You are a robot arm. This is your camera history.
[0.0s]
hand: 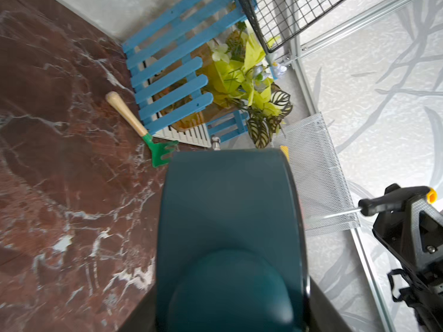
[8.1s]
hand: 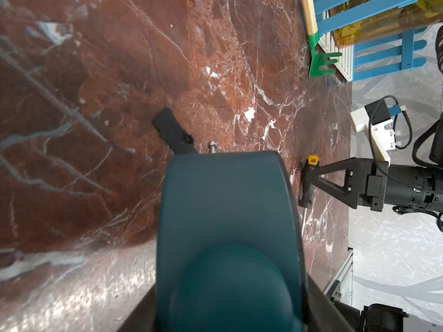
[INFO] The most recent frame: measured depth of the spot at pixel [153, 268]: 6.0 inches
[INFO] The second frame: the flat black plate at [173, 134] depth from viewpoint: 6.3 inches
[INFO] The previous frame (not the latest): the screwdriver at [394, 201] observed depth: 9.0 inches
